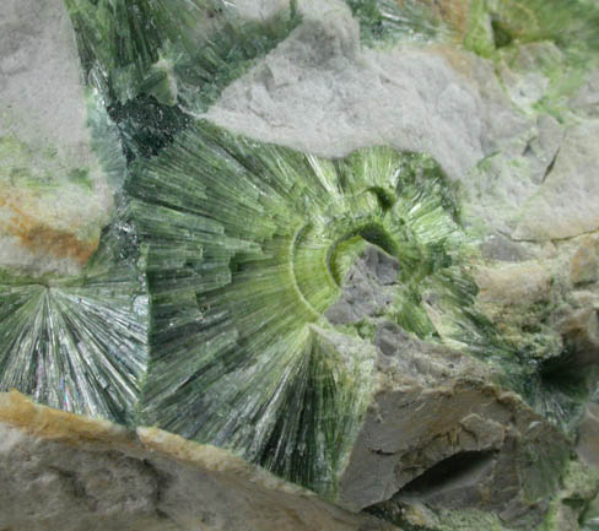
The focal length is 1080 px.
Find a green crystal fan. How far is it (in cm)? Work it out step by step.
Pixel: (273, 288)
Edge pixels: (228, 446), (309, 156)
Span in pixels = sqrt((309 - 228)^2 + (446 - 156)^2) = 301 px
Physical span: about 2.0 cm
Distance = focal length * physical span / span in pixels = 1080 * 2.0 / 301 = 7.2 cm
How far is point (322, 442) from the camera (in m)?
0.070
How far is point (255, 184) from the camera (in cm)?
7.4
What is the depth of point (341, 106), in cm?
8.1
